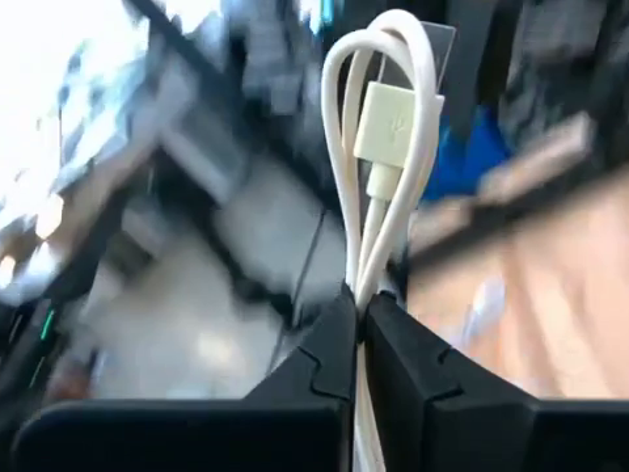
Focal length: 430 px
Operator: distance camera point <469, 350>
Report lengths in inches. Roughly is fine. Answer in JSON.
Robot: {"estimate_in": 20}
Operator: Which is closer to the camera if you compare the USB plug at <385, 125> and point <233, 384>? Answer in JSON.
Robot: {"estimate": "USB plug at <385, 125>"}
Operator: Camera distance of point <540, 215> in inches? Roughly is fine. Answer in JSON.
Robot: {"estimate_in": 24}
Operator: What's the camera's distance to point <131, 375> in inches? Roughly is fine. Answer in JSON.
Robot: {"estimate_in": 136}
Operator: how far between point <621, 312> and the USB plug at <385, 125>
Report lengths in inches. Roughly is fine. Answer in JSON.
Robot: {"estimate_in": 17}
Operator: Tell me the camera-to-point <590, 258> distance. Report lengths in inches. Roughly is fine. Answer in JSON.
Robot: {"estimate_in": 19}
